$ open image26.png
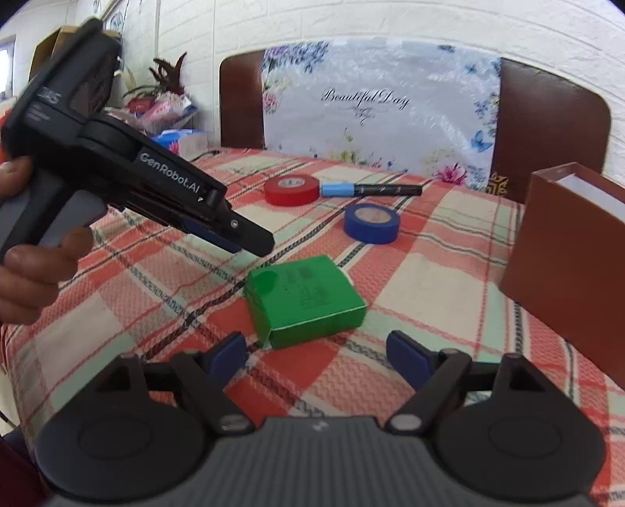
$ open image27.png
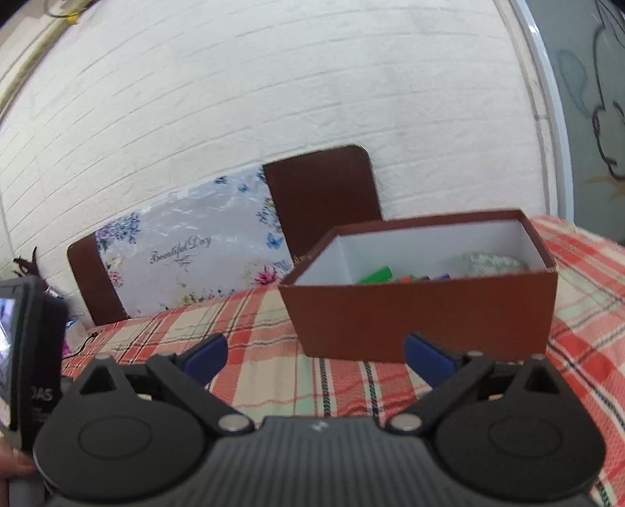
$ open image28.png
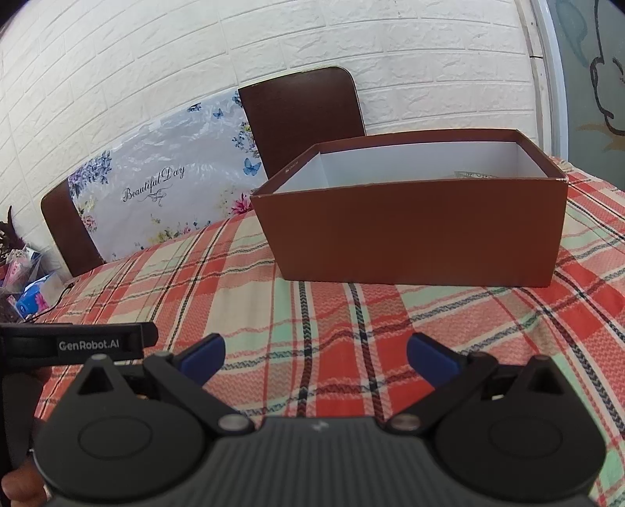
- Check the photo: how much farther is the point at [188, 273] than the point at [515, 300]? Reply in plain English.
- Close to 7.3 in.
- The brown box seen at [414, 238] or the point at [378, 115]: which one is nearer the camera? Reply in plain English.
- The brown box seen at [414, 238] is nearer the lens.
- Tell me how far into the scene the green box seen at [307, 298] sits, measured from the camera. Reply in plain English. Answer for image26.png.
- About 6.5 in.
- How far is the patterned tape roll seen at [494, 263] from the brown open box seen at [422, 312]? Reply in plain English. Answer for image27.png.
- It comes to 6.4 in.
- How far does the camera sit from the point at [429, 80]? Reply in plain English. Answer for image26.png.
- It's 14.5 in away.
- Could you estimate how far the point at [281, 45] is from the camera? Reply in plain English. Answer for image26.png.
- The depth is 18.7 in.
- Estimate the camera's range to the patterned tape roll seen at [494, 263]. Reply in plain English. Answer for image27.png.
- Somewhere near 12.7 in.
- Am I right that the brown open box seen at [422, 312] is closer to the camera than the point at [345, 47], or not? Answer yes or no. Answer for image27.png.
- yes
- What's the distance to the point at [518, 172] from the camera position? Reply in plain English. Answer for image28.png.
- Looks like 11.0 in.
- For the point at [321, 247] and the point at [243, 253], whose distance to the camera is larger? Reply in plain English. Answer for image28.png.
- It would be the point at [243, 253].
